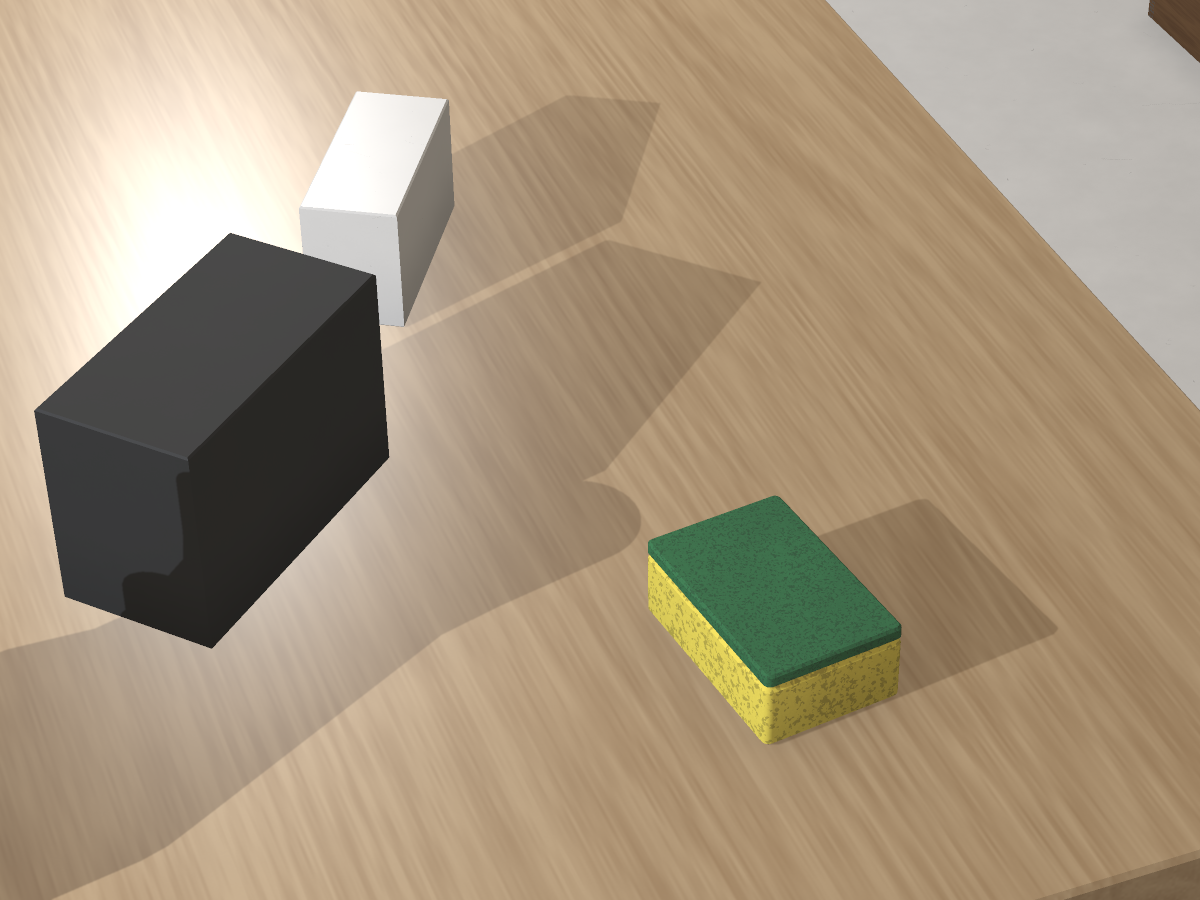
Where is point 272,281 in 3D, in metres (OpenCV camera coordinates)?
(-0.126, -0.065, 1.135)

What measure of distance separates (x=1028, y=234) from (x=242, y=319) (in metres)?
0.386

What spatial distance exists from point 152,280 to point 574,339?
0.629 ft

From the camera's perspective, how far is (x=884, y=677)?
3.500ft

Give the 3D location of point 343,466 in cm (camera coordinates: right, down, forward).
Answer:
(-10.1, 0.6, 115.8)

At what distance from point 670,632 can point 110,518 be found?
8.32 inches

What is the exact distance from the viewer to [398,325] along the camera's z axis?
1265 mm

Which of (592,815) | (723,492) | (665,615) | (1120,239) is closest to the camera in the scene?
(592,815)

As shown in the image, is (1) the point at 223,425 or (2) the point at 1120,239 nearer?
(1) the point at 223,425

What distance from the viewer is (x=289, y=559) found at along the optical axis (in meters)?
1.139

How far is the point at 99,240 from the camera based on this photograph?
4.339 ft

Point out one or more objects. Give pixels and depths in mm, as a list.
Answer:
- sponge (773,618): 1061 mm

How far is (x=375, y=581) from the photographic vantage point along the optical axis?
1.133m

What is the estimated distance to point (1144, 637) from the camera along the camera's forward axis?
43.36 inches

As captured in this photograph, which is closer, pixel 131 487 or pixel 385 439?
pixel 131 487

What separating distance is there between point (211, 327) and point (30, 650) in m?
0.138

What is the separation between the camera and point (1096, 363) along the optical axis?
123.8 centimetres

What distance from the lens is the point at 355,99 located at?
1305 mm
